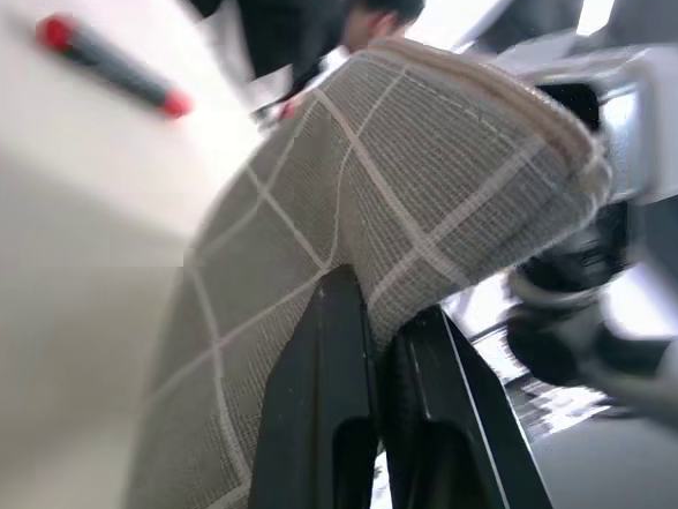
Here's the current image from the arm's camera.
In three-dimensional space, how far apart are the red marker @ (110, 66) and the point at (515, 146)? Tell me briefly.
My estimate is 268 mm.
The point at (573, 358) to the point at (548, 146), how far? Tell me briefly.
My estimate is 284 mm.
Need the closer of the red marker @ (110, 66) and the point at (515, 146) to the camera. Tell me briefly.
Going with the point at (515, 146).
